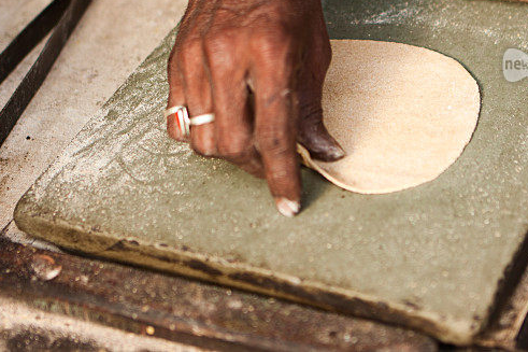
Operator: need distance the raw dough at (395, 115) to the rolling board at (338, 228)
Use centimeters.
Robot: approx. 9.5 cm
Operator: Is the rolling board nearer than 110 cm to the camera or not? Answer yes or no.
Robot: yes
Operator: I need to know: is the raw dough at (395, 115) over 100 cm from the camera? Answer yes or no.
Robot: no
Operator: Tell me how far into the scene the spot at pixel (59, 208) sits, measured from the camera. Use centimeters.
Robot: approx. 66.6 cm
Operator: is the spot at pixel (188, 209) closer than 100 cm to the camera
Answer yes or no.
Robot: yes
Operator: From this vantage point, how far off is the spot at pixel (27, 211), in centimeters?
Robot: approx. 66.7 cm
